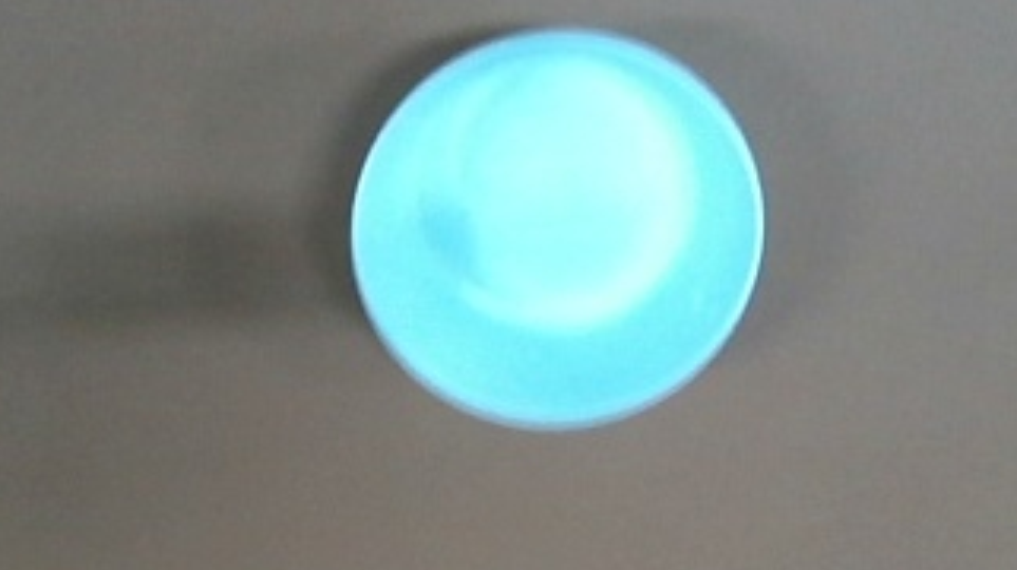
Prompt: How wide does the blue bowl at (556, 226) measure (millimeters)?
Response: ~125 millimeters

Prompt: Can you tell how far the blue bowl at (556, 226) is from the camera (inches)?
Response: ~15.6 inches

